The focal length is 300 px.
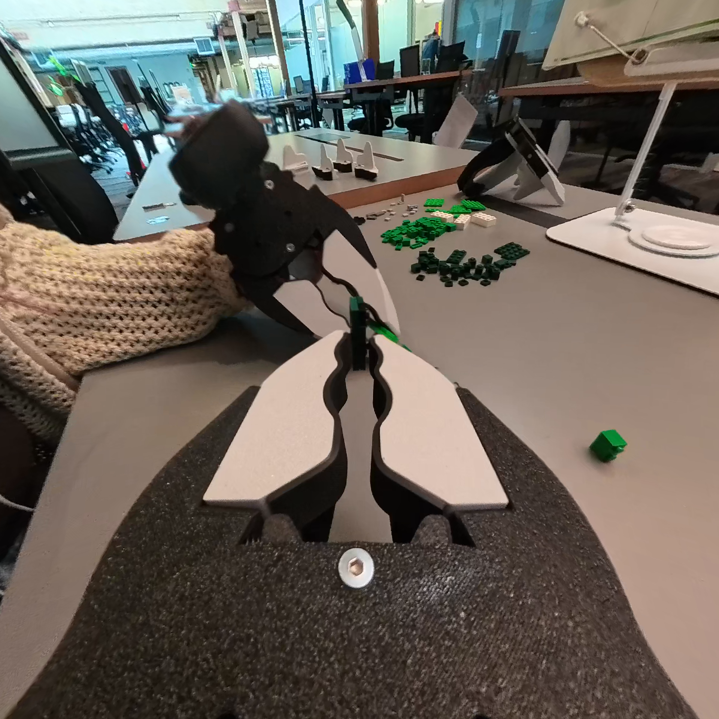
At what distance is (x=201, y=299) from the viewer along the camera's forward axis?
10.78 inches

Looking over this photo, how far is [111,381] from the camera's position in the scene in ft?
0.863

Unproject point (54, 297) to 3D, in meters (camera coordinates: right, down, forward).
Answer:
(-0.249, -0.051, 0.247)

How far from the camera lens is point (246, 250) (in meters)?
0.208

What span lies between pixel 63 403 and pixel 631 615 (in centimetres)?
36.1

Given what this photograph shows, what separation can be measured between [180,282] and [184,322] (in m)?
0.037

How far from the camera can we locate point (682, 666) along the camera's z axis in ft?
0.374

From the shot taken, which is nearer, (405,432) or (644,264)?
(405,432)

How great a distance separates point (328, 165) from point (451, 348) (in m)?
0.549

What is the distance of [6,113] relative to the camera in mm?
502

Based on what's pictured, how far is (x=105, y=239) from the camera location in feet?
3.266

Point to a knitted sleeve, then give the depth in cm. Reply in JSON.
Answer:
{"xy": [97, 291], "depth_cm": 25.3}

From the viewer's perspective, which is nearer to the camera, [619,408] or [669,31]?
[619,408]

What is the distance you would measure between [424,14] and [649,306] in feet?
21.677

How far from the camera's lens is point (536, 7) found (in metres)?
3.528

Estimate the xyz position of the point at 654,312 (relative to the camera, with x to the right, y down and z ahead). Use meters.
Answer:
(0.261, -0.042, 0.267)

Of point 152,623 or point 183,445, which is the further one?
point 183,445

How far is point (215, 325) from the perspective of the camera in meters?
0.295
